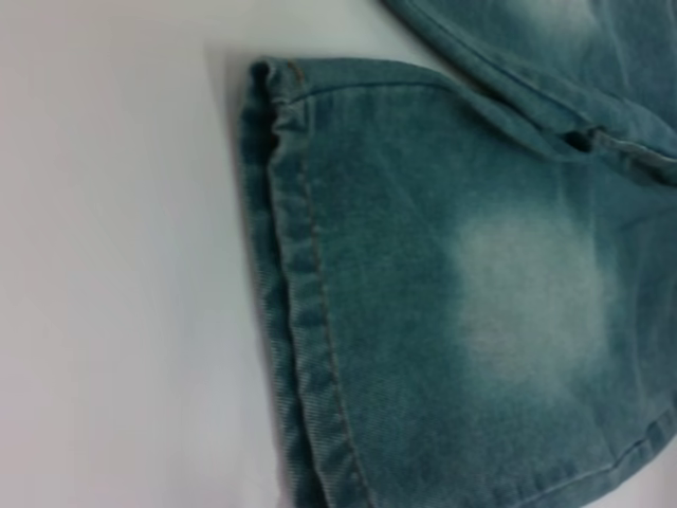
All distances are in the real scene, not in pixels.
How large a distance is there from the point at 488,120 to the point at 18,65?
0.198 meters

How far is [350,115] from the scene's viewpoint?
0.228 metres

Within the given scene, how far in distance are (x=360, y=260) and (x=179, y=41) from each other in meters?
0.093

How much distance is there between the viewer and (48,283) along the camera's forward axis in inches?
5.91

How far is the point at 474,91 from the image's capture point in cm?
29.8

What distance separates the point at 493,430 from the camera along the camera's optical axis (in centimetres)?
28.3

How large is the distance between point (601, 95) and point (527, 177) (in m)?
0.065

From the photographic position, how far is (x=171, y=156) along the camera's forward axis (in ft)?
0.583

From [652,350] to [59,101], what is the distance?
0.402 metres

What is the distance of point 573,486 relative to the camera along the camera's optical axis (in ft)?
1.083

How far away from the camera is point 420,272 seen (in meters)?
0.256

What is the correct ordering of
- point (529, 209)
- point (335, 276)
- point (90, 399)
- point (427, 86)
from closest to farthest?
point (90, 399) < point (335, 276) < point (427, 86) < point (529, 209)

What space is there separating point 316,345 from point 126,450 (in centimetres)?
7.0

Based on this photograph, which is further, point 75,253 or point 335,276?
point 335,276

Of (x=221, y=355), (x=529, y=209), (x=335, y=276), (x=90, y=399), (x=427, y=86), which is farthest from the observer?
(x=529, y=209)

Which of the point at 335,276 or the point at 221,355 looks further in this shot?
the point at 335,276

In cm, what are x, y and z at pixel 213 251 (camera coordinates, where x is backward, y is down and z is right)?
(-18.5, -0.2, -3.4)

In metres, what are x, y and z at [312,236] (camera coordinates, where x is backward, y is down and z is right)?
(-0.212, -0.007, -0.006)

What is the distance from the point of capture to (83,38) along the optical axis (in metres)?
0.162

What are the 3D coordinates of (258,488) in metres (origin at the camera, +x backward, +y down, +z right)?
(-0.188, 0.067, -0.021)

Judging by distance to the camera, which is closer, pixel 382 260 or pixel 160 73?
pixel 160 73

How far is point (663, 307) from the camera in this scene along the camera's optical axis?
1.492 ft

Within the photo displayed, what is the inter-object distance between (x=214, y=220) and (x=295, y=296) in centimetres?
3.7
